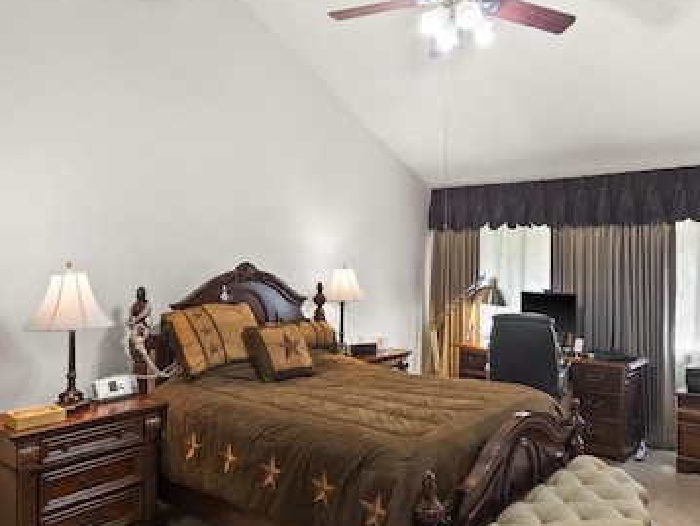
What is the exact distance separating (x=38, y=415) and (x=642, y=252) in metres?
4.18

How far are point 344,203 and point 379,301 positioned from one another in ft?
3.28

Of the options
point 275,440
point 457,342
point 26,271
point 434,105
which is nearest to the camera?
point 275,440

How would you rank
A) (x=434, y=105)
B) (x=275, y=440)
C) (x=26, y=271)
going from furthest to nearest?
(x=434, y=105)
(x=26, y=271)
(x=275, y=440)

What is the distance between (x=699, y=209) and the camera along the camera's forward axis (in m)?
4.03

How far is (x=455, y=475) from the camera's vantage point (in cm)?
213

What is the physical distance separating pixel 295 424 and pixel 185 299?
155 centimetres

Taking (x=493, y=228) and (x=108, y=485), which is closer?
(x=108, y=485)

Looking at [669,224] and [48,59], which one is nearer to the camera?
[48,59]

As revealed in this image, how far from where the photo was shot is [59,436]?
2.65 metres

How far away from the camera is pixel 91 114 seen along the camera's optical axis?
3.39 meters

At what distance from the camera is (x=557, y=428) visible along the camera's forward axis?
8.79ft

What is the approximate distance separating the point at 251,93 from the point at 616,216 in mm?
2999

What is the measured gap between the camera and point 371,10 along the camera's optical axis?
255 cm

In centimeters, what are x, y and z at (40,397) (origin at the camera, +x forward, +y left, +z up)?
(318, 162, -72)

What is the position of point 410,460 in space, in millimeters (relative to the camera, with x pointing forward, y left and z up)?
(2058, -232, -728)

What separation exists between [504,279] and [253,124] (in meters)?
2.69

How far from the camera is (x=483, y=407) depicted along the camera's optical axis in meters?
2.61

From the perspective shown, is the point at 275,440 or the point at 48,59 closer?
the point at 275,440

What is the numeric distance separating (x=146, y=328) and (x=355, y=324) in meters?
2.05

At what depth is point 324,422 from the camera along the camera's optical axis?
2449mm

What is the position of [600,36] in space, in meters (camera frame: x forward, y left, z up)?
(3.26, -1.49, 1.34)

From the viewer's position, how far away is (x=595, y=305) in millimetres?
4614
